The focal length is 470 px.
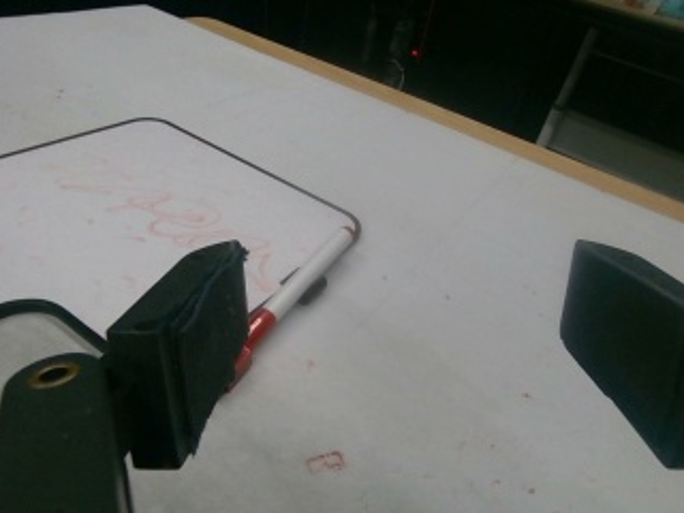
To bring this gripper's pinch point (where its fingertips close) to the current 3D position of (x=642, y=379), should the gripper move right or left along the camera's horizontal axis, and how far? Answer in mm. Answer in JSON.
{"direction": "right", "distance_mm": 35}

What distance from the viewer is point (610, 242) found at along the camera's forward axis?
33.2 cm

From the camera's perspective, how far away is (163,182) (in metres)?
0.300

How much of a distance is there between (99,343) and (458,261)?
0.197m

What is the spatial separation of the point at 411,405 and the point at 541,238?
0.595 feet

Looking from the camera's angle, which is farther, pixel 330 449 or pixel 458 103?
pixel 458 103

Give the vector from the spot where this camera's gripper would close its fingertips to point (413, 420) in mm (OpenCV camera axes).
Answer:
(15, 63, 84)

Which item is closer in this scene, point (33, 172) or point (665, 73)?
point (33, 172)

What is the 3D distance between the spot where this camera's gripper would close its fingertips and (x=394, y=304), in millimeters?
139

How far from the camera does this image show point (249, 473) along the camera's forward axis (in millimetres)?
169

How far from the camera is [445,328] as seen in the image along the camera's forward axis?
24.0 cm

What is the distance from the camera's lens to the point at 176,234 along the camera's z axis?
0.262 m

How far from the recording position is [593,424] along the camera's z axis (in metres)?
0.205

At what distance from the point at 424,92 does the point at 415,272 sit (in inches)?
74.77

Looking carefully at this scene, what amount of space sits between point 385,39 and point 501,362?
6.073 feet

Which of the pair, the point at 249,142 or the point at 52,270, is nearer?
the point at 52,270

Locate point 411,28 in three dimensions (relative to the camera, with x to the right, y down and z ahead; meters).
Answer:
(0.289, -0.941, 1.899)

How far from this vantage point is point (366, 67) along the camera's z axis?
1.796 metres

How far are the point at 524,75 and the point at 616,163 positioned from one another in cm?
44.6

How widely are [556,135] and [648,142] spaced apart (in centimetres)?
28.8

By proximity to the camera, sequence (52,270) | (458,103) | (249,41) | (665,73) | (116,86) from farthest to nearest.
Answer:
1. (458,103)
2. (665,73)
3. (249,41)
4. (116,86)
5. (52,270)

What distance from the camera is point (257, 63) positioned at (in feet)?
1.686

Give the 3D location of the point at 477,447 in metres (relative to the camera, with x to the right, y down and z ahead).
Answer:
(0.056, 0.079, 0.188)

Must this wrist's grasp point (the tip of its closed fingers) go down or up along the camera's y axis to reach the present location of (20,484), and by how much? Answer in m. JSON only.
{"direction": "down", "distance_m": 0.016}

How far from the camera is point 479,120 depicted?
1832 millimetres

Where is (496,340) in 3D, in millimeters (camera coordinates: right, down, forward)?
(81, 44, 237)

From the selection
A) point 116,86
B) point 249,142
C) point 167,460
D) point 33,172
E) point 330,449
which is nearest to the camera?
point 167,460
